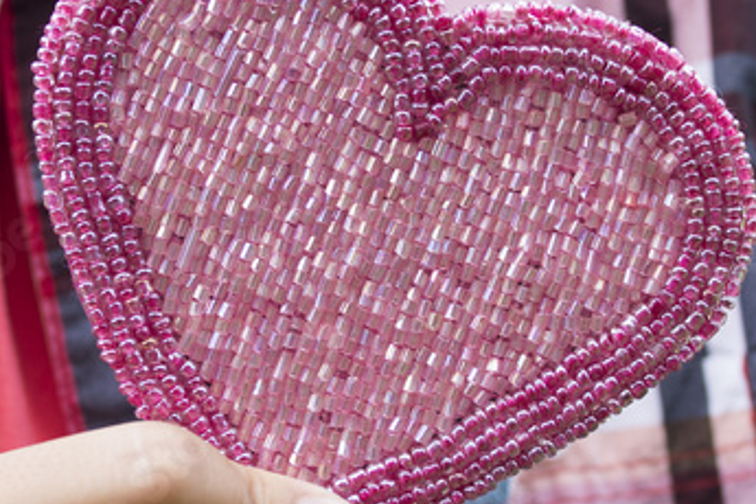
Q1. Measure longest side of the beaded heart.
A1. I'd say 0.105 metres.

